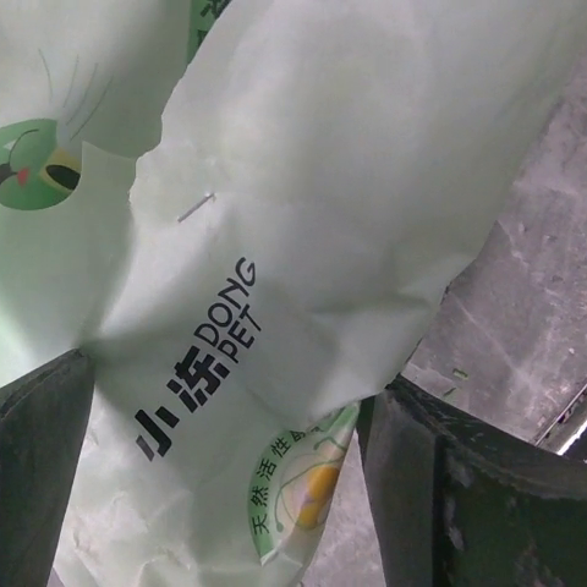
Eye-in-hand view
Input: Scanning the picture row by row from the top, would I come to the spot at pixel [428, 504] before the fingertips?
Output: no
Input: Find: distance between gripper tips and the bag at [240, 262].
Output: 4.9 cm
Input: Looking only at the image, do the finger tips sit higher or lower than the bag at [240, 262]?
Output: lower
